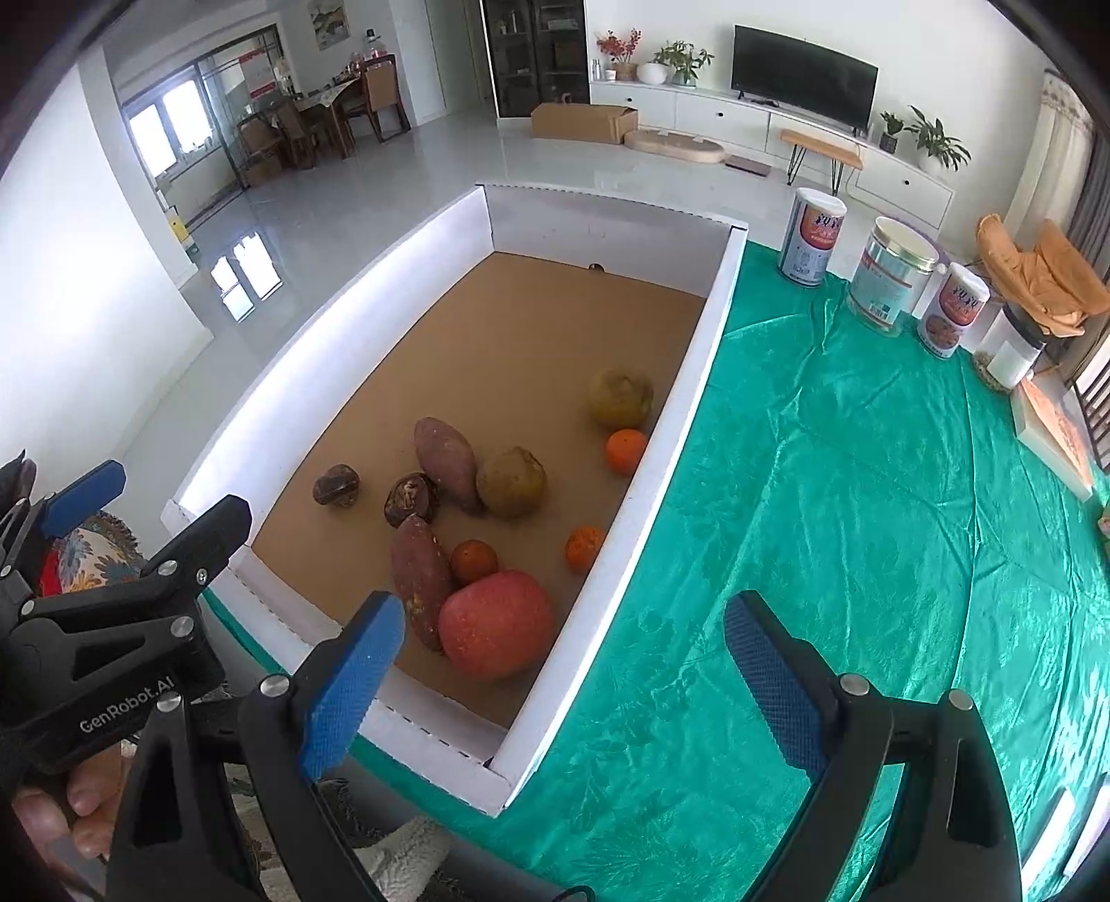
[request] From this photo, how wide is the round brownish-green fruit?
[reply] Best guess: 0.047 m.
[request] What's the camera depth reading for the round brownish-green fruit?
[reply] The camera is 0.276 m from the round brownish-green fruit.
